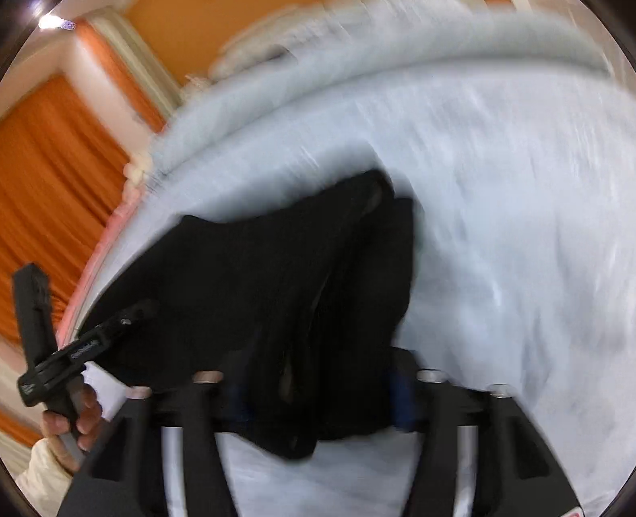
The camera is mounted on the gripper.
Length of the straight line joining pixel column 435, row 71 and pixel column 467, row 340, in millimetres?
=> The distance is about 587mm.
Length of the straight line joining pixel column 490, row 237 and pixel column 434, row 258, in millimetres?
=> The distance is about 43mm.
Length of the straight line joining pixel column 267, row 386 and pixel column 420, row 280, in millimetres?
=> The distance is about 107mm.
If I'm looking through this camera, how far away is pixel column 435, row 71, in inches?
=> It's roughly 16in from the lens.
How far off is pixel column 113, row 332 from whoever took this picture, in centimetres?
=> About 16cm.
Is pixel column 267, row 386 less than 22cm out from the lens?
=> yes
